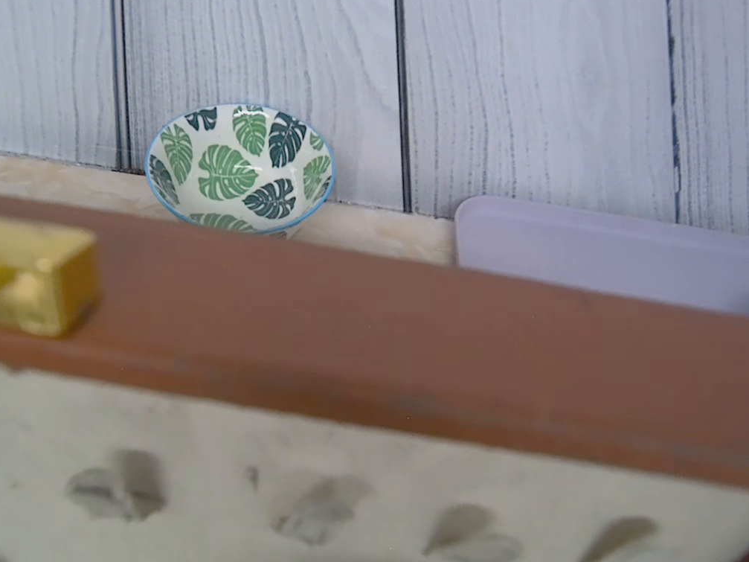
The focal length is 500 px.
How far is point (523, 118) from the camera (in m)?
0.339
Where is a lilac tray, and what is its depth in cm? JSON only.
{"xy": [582, 249], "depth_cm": 35.9}
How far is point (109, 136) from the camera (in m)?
0.375
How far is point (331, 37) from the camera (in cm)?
32.2
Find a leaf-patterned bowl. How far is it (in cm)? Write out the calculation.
Position in the image: (239, 168)
Edges: (148, 153), (333, 181)
Size in pixels = sqrt((333 - 148)^2 + (181 - 153)^2) = 187 px
Actual size ≈ 12.1 cm
Depth = focal length * actual size / size in pixels = 500 * 12.1 / 187 = 32.4 cm
